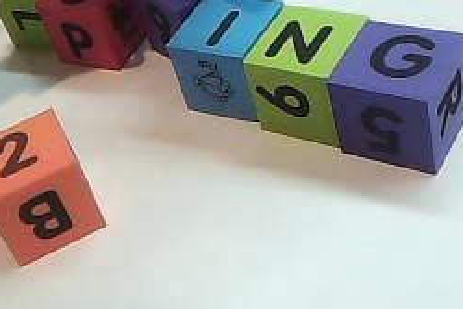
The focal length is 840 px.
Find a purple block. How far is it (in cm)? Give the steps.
Pixel: (400, 93)
Endpoints: (387, 162), (410, 27)
Span in the image = √((410 − 387)² + (162 − 27)²) = 137 px
Actual span ≈ 6.7 cm
Distance = focal length × actual span ÷ span in the image = 840 × 6.7 ÷ 137 = 41.1 cm
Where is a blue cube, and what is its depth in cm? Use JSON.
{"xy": [223, 28], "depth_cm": 46.2}
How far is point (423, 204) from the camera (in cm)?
39.7
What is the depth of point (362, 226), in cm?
39.7
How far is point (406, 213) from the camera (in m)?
0.395
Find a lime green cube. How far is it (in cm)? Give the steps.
Pixel: (293, 60)
Endpoints: (283, 132), (312, 9)
Span in the image = √((312 − 283)² + (132 − 9)²) = 126 px
Actual span ≈ 6.7 cm
Distance = focal length × actual span ÷ span in the image = 840 × 6.7 ÷ 126 = 44.7 cm
